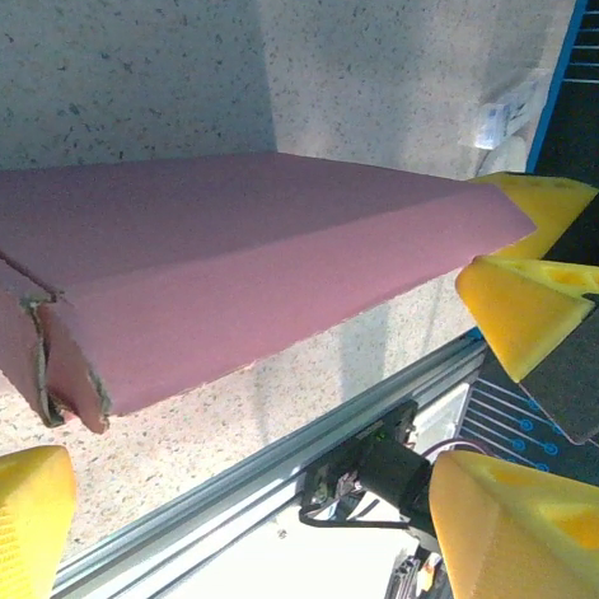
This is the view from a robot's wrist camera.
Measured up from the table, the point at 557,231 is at 15.1cm.
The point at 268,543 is 0.0cm above the table.
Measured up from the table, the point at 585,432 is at 19.6cm.
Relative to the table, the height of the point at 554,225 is 14.9cm.
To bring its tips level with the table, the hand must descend 16.1cm.
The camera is 20.9cm above the table.
